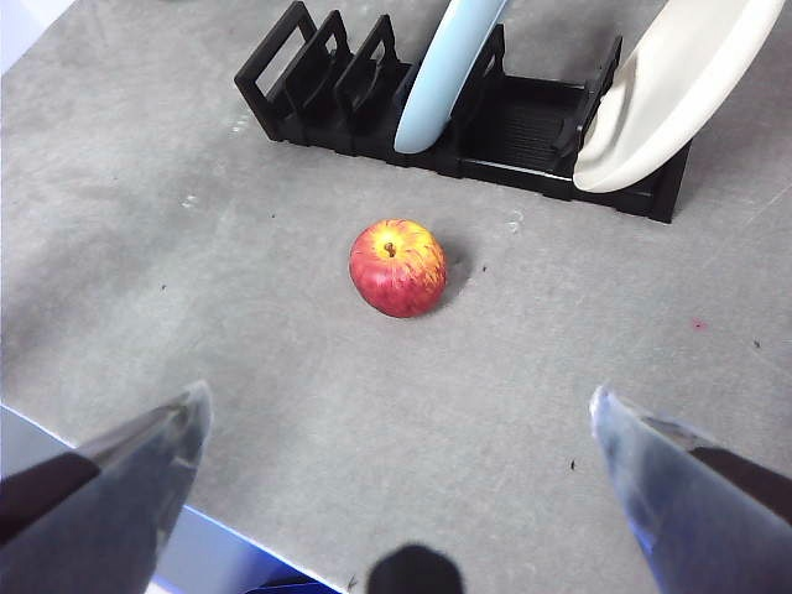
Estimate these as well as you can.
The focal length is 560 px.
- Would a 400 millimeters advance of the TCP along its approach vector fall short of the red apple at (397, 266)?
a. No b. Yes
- a
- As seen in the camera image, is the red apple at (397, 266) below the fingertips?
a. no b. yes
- a
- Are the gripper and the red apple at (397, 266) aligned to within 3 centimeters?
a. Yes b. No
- b
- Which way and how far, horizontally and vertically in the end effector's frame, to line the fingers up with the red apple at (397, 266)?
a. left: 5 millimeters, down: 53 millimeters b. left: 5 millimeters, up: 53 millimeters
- a
